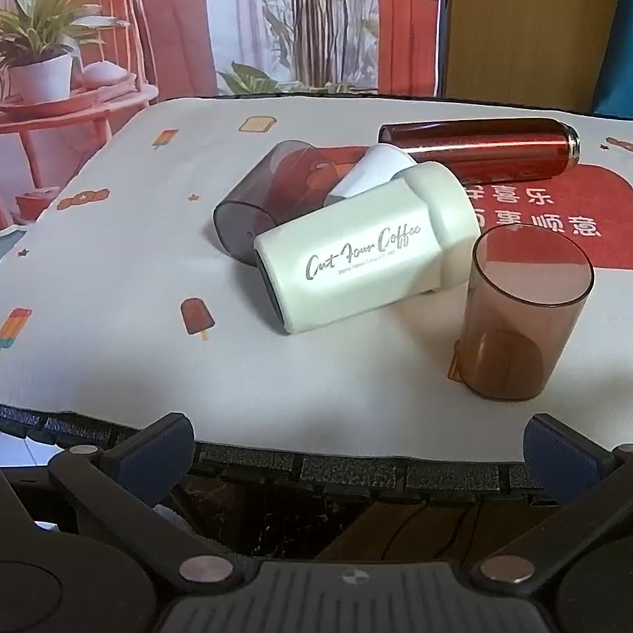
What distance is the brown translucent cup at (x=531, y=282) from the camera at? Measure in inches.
10.9 inches
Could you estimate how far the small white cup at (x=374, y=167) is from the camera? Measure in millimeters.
396 millimeters
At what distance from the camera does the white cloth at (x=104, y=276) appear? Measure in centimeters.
39.0 centimeters
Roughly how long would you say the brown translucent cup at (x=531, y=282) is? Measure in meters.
0.106 meters
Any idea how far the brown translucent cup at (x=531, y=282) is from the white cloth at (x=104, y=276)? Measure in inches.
13.0 inches
